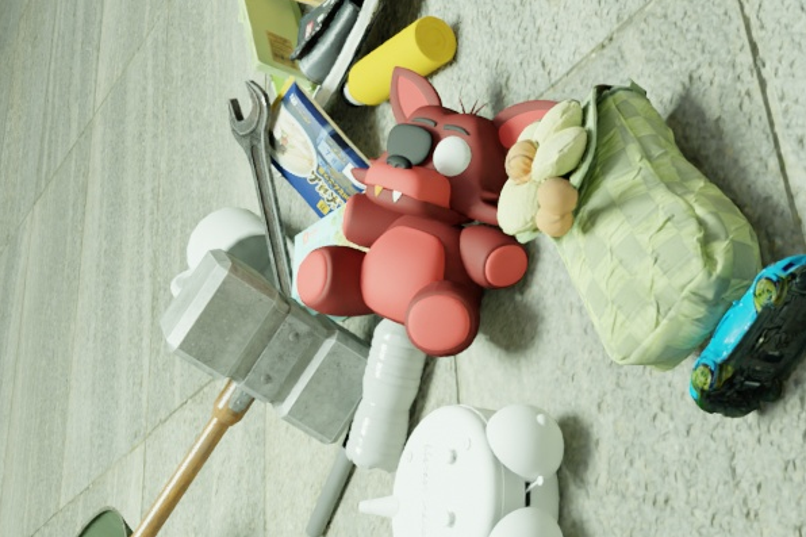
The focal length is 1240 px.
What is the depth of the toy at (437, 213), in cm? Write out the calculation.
Edges: (529, 101), (431, 356)
True span ~ 20.0 cm
Span in the image = sqrt((529 - 431)**2 + (356 - 101)**2) = 273 px
Distance = focal length * true span / span in the image = 1240 * 20.0 / 273 = 90.8 cm
